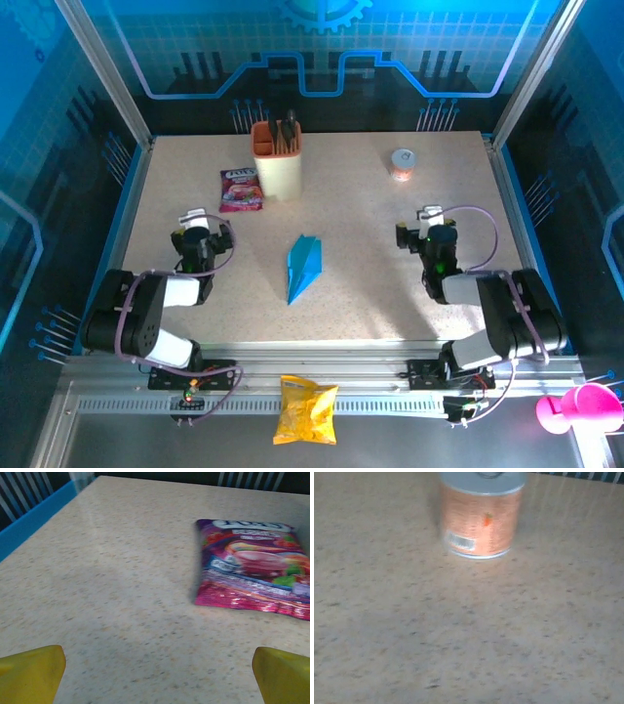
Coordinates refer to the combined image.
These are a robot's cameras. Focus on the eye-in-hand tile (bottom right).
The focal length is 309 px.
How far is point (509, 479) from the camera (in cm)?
26.4
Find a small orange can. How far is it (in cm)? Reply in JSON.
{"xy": [480, 506], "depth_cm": 24.8}
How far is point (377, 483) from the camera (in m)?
0.36
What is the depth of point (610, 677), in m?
0.21
